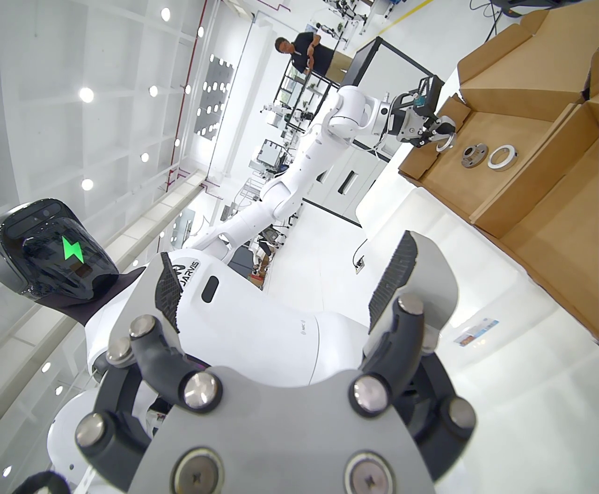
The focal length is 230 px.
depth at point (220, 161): 6.72 m
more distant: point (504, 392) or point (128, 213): point (128, 213)
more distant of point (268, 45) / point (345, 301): point (268, 45)
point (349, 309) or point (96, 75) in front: point (349, 309)
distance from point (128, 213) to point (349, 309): 6.24 m
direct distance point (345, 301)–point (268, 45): 6.81 m
